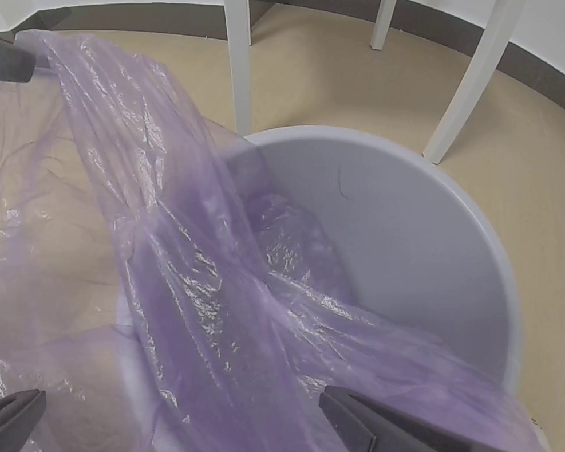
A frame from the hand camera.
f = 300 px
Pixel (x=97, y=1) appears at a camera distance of 65 centimeters.
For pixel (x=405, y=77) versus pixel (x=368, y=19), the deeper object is pixel (x=368, y=19).
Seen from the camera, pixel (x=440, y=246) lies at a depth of 21 centimeters.
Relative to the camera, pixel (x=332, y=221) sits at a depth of 27 centimeters.
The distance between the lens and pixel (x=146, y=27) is 70 centimeters.
